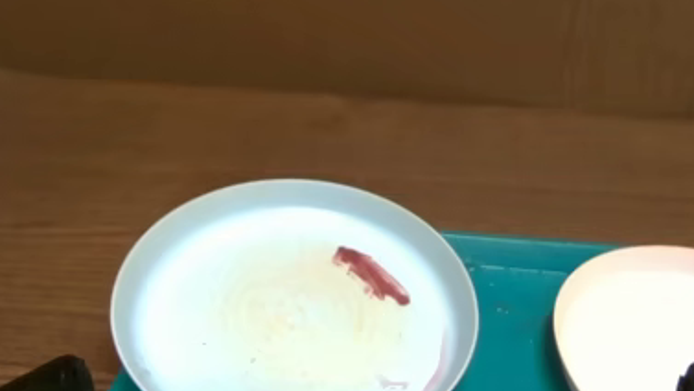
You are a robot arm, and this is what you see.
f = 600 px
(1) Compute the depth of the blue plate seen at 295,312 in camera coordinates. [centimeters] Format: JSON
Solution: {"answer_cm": 33}
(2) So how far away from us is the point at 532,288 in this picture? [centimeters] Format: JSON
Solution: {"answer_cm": 36}
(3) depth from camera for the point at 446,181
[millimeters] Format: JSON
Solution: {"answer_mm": 470}
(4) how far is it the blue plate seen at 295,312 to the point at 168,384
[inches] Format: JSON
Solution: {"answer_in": 3}
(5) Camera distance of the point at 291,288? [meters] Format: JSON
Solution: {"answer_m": 0.34}
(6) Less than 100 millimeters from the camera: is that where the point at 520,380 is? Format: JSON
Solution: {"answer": false}
